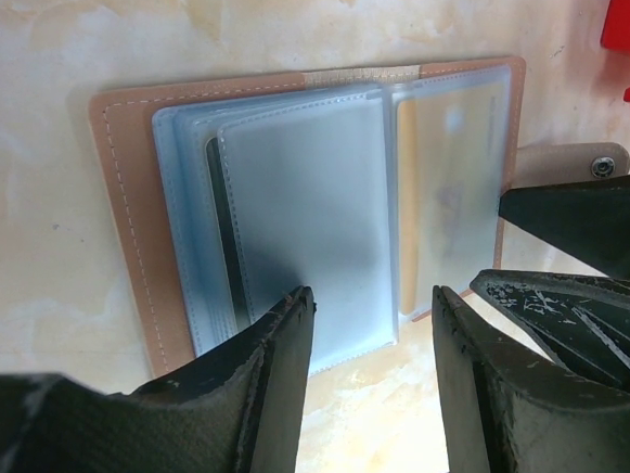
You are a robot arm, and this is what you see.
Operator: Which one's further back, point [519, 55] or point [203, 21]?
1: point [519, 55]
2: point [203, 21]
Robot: 1
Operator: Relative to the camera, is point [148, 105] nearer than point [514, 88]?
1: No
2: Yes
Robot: 2
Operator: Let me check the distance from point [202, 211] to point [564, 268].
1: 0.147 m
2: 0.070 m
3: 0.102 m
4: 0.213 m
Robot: 4
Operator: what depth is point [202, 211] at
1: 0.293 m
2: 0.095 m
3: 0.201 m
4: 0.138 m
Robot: 4
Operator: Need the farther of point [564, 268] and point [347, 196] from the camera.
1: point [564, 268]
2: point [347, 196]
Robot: 1
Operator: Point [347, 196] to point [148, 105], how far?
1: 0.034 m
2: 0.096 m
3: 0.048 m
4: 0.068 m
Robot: 4
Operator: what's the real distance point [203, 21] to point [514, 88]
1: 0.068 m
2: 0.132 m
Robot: 2
